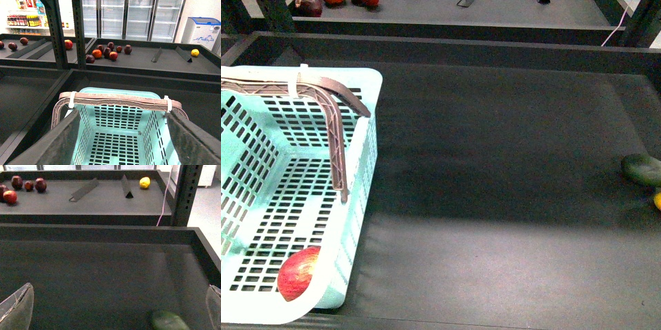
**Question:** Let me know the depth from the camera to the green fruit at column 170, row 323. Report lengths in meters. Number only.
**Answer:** 0.495

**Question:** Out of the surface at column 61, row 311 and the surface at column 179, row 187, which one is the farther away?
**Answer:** surface at column 179, row 187

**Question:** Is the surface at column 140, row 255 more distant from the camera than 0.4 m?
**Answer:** Yes.

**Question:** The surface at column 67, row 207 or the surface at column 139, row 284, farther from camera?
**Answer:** surface at column 67, row 207

